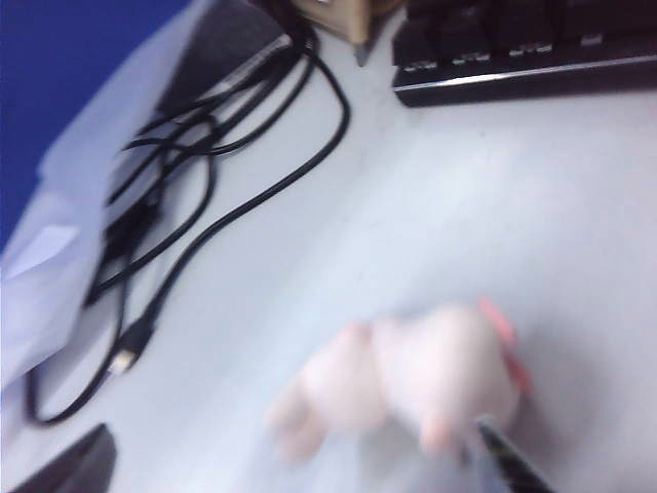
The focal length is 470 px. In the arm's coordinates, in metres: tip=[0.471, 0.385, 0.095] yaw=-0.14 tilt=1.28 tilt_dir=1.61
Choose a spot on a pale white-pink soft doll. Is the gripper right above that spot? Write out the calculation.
Pale white-pink soft doll: pixel (443, 369)
Where the gripper would land: (404, 485)
Error right in the image: about 0.026 m
Error up in the image: about 0.018 m
Image right, in the arm's axes = (cos(yaw), sin(yaw)) = (cos(-0.14), sin(-0.14)) = (0.990, -0.140)
Image up, in the arm's axes = (-sin(yaw), cos(yaw)) = (0.140, 0.990)
Move = error right * image right + error up * image up = 0.026 * (0.990, -0.140) + 0.018 * (0.140, 0.990) = (0.028, 0.014) m
New position = tip + move = (0.471, 0.385) + (0.028, 0.014) = (0.499, 0.399) m
Length of the move = sqrt(0.028^2 + 0.014^2) = 0.031 m
Lined up (within 0.02 m)? 0.031 >= 0.02, so no
